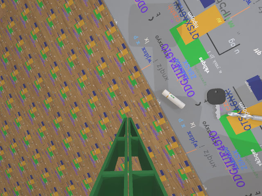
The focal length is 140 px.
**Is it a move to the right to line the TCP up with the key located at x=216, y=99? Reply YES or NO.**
YES

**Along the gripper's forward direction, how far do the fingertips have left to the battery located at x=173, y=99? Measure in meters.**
Still 0.095 meters.

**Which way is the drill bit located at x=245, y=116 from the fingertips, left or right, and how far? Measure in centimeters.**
Around 18.9 centimeters to the right.

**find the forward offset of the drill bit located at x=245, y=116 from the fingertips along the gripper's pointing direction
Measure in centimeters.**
Approximately 6.3 centimeters.

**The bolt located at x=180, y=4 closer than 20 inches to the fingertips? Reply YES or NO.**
YES

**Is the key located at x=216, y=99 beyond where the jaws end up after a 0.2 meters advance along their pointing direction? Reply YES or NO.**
NO

